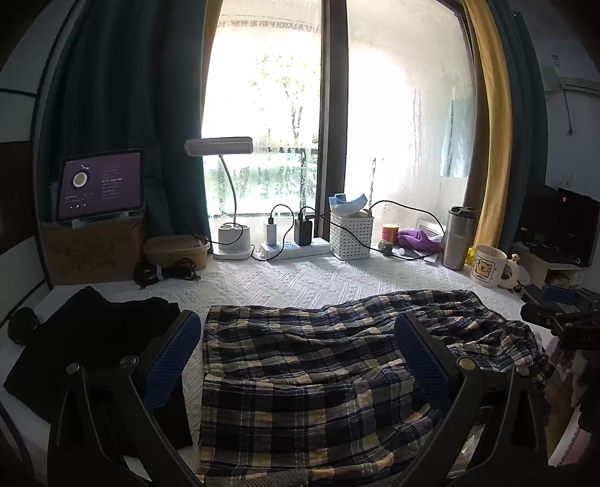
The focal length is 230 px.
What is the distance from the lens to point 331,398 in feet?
0.597

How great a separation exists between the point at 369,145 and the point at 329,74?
0.869 ft

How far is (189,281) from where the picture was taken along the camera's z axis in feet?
1.472

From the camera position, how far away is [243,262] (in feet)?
1.877

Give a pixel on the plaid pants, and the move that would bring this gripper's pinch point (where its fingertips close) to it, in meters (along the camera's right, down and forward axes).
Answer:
(319, 378), offset (0.025, 0.119, 0.107)

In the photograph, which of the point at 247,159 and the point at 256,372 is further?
the point at 247,159

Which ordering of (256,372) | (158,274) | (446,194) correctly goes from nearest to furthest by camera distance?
(256,372)
(158,274)
(446,194)

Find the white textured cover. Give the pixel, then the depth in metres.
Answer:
(285, 285), 0.470 metres

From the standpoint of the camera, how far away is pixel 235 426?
0.491ft

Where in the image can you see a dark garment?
(90, 345)

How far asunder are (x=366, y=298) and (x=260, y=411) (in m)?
0.278

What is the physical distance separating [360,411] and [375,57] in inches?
35.72

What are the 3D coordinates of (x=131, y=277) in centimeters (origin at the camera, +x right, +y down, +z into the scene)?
(-36.8, 6.7, 41.0)

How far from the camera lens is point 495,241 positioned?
0.647 m

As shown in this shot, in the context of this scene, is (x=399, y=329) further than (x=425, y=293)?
No

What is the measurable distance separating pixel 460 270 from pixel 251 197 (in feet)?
2.098

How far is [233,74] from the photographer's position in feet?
1.708

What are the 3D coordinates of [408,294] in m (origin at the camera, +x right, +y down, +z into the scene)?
(0.206, 0.088, 0.391)

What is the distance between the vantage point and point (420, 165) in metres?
0.735

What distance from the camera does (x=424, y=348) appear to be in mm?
76
